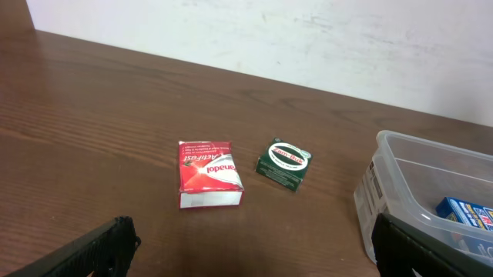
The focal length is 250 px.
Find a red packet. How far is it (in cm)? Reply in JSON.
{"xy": [211, 188], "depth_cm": 26.7}
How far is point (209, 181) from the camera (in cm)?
27.1
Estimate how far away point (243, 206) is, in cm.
29.6
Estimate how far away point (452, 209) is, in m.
0.306
